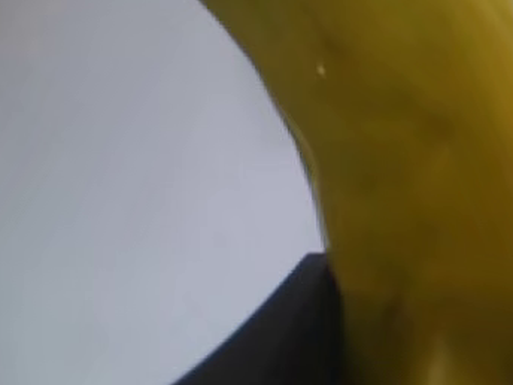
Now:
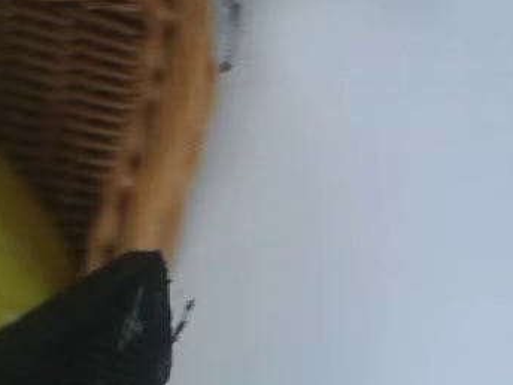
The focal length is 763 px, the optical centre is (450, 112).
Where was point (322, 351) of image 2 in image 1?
[76, 76]
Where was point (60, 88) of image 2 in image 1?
out of view
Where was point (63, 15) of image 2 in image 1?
out of view
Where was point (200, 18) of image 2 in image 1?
out of view
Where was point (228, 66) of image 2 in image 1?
out of view
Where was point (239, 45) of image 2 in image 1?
out of view
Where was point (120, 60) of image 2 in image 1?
out of view
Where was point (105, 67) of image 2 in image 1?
out of view
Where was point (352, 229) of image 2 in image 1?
out of view
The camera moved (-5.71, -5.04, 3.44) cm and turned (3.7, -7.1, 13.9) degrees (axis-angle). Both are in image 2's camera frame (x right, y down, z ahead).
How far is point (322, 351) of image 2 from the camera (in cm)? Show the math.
Match in image 1: (76, 76)
Lens distortion: small
With the camera's turn undone = (76, 76) rotated by (-3.7, 7.1, -13.9) degrees = (193, 201)
Disparity in y = 201 - 351 = -150 px
Pixels from centre = 201 - 112 = 89 px
Depth = (focal length × move down - pixels from centre × move ahead) / disparity = (763 × (-5.04) - 89 × 3.44) / (-150) = (-3845.52 - 306.16) / (-150) = -4151.68 / (-150) = 27.7 cm
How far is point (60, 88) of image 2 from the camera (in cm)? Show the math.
Match in image 1: out of view, so can't triangulate
Depth ≈ 26.4 cm
